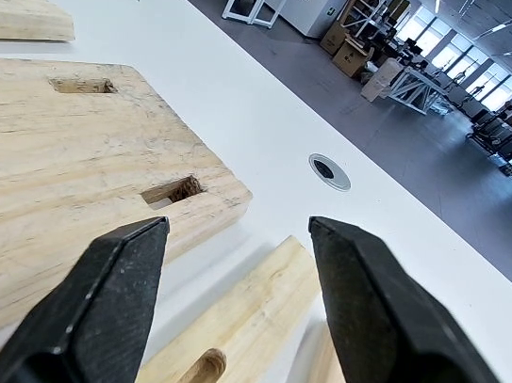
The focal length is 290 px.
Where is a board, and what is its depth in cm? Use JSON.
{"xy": [208, 369], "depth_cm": 11.7}
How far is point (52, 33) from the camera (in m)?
0.22
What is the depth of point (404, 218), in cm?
34.7
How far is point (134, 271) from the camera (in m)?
0.08
